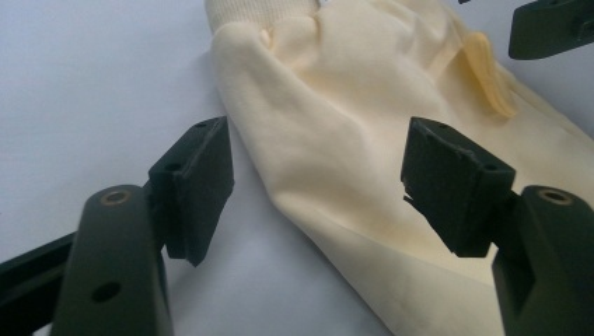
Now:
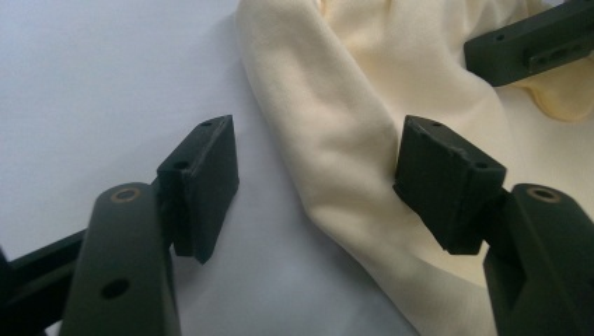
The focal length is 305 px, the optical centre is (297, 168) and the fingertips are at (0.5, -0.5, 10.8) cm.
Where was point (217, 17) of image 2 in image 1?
[194, 54]
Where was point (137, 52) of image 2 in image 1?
[133, 83]
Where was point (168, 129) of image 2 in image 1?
[155, 141]
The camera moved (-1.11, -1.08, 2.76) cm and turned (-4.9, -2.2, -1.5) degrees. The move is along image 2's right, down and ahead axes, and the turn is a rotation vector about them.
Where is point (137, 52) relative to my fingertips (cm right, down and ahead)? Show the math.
Same point in image 1: (133, 83)
Lens distortion: small
Without the rotation = (133, 83) rotated by (4.9, 2.2, 1.5) degrees = (146, 52)
Shift in x = 146 − 137 = 9 px, too small to triangulate
Estimated depth ≈ 11.3 cm
Right of the camera = (x − centre x) × depth / focal length = (137 − 297) × 11.3 / 305 = -5.9 cm
Down from the camera = (y − centre y) × depth / focal length = (52 − 168) × 11.3 / 305 = -4.3 cm
Offset = (right, down, depth) − fingertips = (-5.9, -4.3, 11.3) − (0.5, -0.5, 10.8) = (-6.4, -3.8, 0.5) cm
Would the fingertips close on that exact spot? no
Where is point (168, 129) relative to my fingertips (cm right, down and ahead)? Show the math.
Same point in image 1: (155, 141)
Lens distortion: small
Without the rotation = (155, 141) rotated by (4.9, 2.2, 1.5) degrees = (169, 112)
Shift in y = 112 − 129 = -17 px
Pixels from centre = 112 − 168 = -56 px
Depth = (focal length × move down − pixels from centre × move ahead) / shift = (305 × (-1.08) − (-56) × 2.76) / (-17) = (-329.4 − (-154.56)) / (-17) = -174.84 / (-17) = 10.3 cm
Right of the camera = (x − centre x) × depth / focal length = (168 − 297) × 10.3 / 305 = -4.4 cm
Down from the camera = (y − centre y) × depth / focal length = (129 − 168) × 10.3 / 305 = -1.3 cm
Offset = (right, down, depth) − fingertips = (-4.4, -1.3, 10.3) − (0.5, -0.5, 10.8) = (-4.9, -0.8, -0.5) cm
Would the fingertips close on that exact spot? maybe
